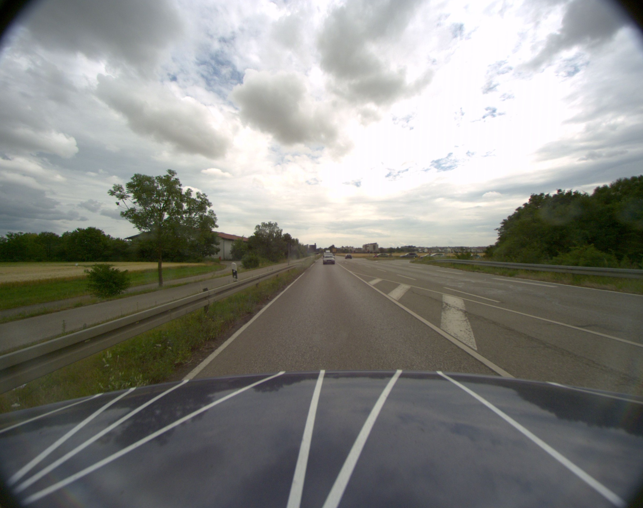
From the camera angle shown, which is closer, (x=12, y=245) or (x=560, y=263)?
(x=560, y=263)

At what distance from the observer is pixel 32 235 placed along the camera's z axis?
179 feet

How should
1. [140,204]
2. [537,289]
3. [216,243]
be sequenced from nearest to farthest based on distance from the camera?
1. [537,289]
2. [140,204]
3. [216,243]

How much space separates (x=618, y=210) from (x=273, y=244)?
45.5 metres

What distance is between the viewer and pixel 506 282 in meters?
11.2

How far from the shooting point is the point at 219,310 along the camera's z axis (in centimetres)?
627

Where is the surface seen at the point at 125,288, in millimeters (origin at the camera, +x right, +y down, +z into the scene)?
(-9349, 1655, 10896)

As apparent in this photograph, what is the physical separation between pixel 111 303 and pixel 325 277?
11055 millimetres

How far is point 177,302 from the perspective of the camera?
8723mm

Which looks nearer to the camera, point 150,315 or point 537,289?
point 150,315

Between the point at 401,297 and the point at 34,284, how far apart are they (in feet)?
84.4

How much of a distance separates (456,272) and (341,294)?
1181 centimetres

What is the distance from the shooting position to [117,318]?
22.2 feet

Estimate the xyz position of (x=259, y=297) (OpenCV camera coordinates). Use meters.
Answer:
(-2.19, 1.55, 8.07)

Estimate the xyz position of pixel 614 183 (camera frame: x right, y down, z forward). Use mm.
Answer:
(30707, -7338, 23614)

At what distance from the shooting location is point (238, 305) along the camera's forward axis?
6.65 metres

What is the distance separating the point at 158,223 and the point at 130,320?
22.5ft

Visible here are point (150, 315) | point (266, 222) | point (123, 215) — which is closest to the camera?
point (150, 315)

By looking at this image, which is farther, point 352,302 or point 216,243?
point 216,243

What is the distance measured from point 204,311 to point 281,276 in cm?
991

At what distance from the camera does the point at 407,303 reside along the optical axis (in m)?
7.30

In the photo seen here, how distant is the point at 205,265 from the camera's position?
39583 millimetres

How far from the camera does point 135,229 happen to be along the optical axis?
11121mm
